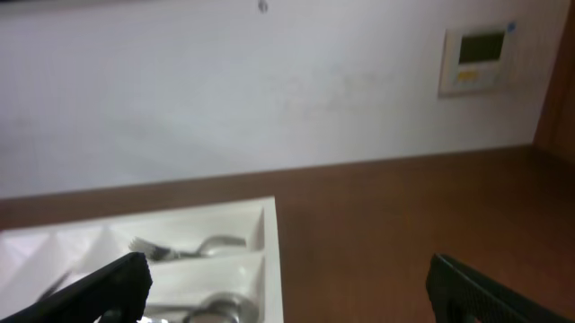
Input: Which is at a greater distance from the camera, the spot at pixel (196,93) or the spot at pixel (194,280)?
Output: The spot at pixel (196,93) is the farther one.
Input: Camera-to-spot at pixel (234,21) range?
Output: Looks like 53.7cm.
Input: What's the camera's distance to the spot at pixel (82,108)?
Output: Somewhere near 59.8cm.
Input: How far away does the spot at pixel (412,84) sit from the point where this was shot?
Output: 59.4cm from the camera.
Input: depth from camera for the spot at pixel (304,135)
Output: Roughly 63.7cm.
Input: From the camera, how far is the spot at pixel (417,173)?
Output: Somewhere near 59.3cm.
